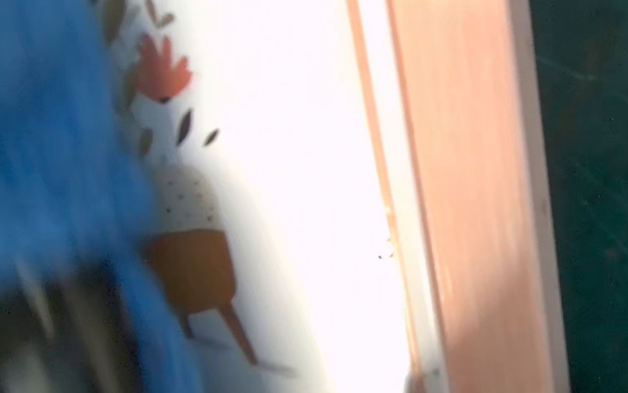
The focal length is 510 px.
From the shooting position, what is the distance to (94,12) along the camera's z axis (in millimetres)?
106

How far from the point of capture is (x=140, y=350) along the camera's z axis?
10.2 cm

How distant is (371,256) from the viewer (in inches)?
3.75

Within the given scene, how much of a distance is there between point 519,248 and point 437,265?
13mm

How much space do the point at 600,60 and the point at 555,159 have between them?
0.02m

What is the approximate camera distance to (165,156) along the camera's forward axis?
10.9 cm

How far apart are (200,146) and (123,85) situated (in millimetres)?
18

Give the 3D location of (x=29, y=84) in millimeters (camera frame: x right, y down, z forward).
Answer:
(-38, -15, 89)

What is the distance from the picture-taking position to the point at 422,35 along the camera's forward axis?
0.232 ft

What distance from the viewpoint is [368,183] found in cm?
9.2

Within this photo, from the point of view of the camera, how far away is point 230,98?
9.8cm

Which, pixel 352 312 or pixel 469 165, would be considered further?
pixel 352 312

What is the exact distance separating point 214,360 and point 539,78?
3.24 inches

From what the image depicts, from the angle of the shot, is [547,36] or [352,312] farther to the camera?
[352,312]

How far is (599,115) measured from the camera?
0.245ft

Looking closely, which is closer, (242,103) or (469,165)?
(469,165)

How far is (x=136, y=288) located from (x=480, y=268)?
6.3 cm

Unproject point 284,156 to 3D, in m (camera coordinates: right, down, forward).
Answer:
(-0.004, -0.007, 0.097)

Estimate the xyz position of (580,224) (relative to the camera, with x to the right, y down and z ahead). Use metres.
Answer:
(0.046, 0.005, 0.080)

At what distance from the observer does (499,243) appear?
0.07m
